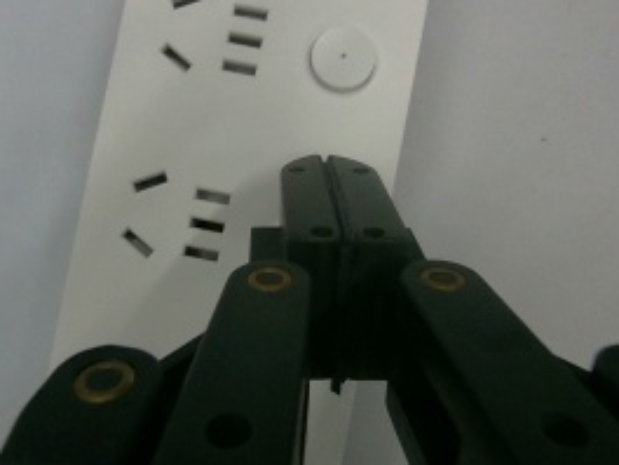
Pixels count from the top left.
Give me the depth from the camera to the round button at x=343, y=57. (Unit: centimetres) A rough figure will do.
I'd estimate 12 centimetres.
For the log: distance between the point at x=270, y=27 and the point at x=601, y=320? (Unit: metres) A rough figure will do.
Best guess: 0.12 metres.
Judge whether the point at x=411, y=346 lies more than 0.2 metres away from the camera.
No.
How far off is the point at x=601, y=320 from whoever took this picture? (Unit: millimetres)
148 millimetres.
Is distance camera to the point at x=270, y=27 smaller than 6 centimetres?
No.
